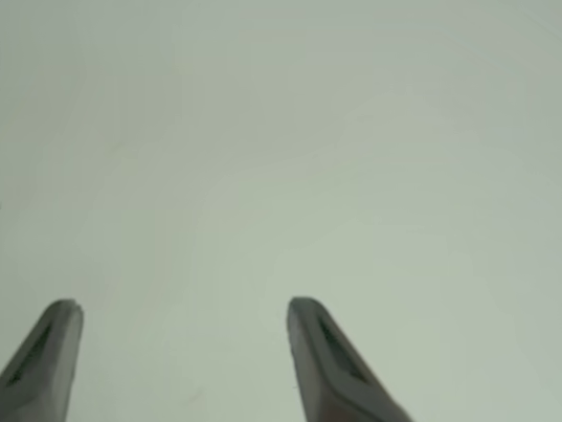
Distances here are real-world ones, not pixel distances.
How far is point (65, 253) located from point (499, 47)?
0.59 m

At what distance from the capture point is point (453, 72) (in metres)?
0.65

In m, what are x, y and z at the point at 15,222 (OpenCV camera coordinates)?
(-0.364, 0.012, 0.654)

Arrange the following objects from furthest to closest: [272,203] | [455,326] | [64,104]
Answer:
[455,326] > [272,203] > [64,104]

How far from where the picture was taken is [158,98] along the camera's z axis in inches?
24.33

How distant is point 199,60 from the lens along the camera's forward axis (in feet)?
2.00

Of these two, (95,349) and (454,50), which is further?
(95,349)

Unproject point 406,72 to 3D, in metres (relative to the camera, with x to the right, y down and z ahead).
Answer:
(0.139, -0.156, 0.647)

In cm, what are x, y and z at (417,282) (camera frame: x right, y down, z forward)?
(18.8, 10.2, 76.6)

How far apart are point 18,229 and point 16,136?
0.437 feet

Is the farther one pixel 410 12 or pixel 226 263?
pixel 226 263

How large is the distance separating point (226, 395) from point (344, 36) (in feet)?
1.82

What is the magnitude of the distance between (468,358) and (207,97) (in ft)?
1.83

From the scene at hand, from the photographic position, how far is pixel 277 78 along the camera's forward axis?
62.9 cm

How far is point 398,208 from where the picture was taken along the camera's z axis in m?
0.72

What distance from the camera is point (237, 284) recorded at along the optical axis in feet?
2.41

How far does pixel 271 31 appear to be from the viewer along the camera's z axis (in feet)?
2.00

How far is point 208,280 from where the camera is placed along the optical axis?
0.73m

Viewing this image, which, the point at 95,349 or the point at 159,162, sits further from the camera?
the point at 95,349

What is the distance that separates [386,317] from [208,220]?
305 millimetres

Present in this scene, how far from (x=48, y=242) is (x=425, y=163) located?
507mm

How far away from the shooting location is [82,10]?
1.865 ft

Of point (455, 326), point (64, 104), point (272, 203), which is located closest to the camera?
point (64, 104)
